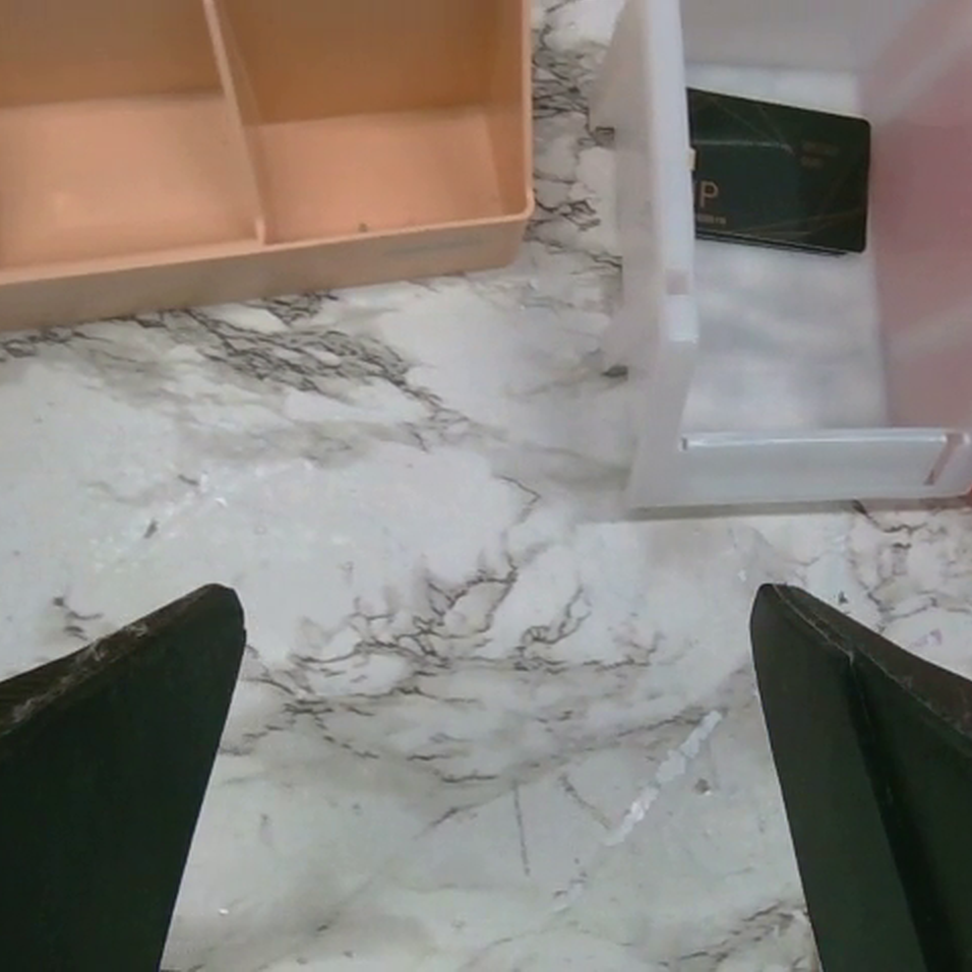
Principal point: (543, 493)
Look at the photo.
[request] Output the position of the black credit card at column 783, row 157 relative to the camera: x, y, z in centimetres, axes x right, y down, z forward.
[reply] (9.0, -12.6, 32.7)
